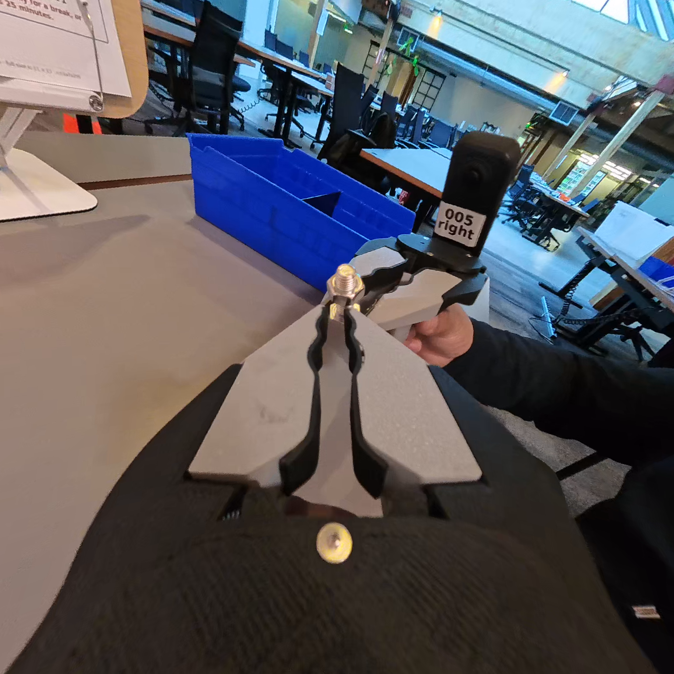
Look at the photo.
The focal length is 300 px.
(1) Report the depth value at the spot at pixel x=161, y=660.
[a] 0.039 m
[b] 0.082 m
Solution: [a] 0.039 m
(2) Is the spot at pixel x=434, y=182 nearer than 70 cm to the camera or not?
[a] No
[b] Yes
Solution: [a] No
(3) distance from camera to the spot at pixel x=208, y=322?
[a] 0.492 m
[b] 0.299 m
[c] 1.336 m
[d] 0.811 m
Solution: [b] 0.299 m
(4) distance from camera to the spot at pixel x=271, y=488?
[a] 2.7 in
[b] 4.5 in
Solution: [a] 2.7 in
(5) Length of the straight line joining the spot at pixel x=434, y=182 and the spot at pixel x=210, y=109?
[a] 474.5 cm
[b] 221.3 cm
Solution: [b] 221.3 cm
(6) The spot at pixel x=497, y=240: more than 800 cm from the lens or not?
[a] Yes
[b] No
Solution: [b] No
